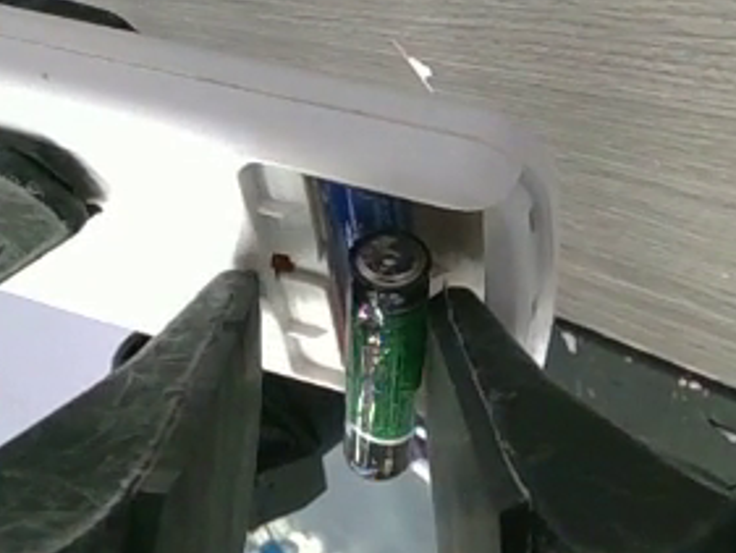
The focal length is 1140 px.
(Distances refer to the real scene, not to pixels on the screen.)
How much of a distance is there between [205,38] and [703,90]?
287 mm

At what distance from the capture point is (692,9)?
0.935 ft

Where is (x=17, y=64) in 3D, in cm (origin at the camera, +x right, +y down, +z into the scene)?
(-4.3, -2.6, 13.6)

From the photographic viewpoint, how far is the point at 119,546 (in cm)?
6.5

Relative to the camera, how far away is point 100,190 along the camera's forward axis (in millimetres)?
146

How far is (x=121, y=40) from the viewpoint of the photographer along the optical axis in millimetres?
137

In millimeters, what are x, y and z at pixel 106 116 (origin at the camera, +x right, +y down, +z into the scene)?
(-31, -19, 133)

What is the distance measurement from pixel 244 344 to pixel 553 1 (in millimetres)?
228

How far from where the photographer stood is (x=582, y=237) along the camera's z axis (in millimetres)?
384

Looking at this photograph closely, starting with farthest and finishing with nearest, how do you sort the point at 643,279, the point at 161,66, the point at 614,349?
the point at 614,349, the point at 643,279, the point at 161,66

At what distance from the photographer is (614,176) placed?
13.83 inches

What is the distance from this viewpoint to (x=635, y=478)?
0.082 metres

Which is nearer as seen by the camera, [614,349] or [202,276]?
[202,276]

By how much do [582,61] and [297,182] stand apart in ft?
0.710

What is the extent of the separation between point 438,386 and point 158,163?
1.77 inches

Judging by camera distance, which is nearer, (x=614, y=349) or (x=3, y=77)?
(x=3, y=77)

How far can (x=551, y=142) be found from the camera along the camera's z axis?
36.5 cm

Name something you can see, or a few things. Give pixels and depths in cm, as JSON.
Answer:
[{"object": "dark green battery", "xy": [386, 352], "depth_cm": 14.0}, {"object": "blue battery", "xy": [360, 210], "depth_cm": 13.3}]
